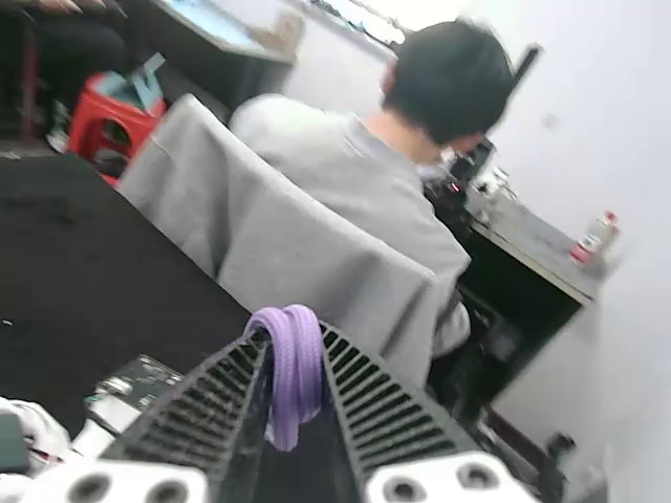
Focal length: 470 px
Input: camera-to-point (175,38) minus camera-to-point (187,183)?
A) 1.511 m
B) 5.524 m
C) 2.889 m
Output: A
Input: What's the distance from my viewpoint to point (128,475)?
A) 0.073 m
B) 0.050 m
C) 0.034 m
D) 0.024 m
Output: A
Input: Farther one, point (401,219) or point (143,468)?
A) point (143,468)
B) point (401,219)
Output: B
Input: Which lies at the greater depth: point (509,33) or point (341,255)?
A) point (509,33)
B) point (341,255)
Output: A
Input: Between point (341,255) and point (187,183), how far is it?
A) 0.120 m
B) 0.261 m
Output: B
